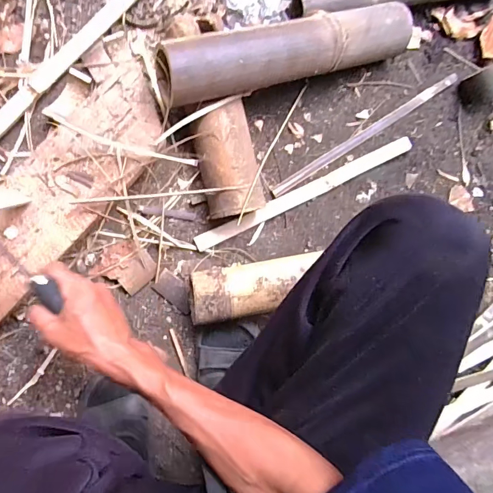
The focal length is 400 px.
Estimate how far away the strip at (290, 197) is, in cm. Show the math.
Opposite edges: (195, 245), (411, 142)
True span: about 38.1 cm
Span in pixels = sqrt((411 - 195)^2 + (245 - 142)^2) = 239 px
Distance = focal length * true span / span in pixels = 400 * 38.1 / 239 = 63.8 cm
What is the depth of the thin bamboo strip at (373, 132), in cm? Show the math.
Opposite edges: (272, 194), (458, 76)
True span: about 36.2 cm
Span in pixels = sqrt((458 - 272)^2 + (194 - 76)^2) = 220 px
Distance = focal length * true span / span in pixels = 400 * 36.2 / 220 = 65.8 cm
